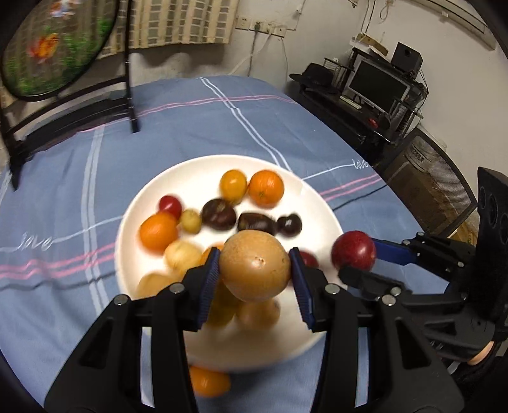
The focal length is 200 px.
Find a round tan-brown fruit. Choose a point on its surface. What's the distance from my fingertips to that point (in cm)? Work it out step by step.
Where the fingertips would meet: at (253, 252), depth ≈ 13.1 cm
Round tan-brown fruit: at (253, 261), depth ≈ 10.0 cm
Ahead = object depth − fingertip depth = 10.0 − 13.1 = -3.1 cm
Right of the fingertips ≈ 0.0 cm
Down from the fingertips ≈ -0.3 cm
Distance = √(ahead² + right² + down²) = √((-3.1)² + 0.0² + (-0.3)²) = 3.1 cm
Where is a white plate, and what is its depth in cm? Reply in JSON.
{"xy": [230, 349], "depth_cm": 13.6}
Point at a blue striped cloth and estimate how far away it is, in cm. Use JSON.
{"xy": [175, 119], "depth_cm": 35.3}
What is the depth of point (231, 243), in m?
0.110
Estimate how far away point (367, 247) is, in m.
0.129
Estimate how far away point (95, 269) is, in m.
0.158
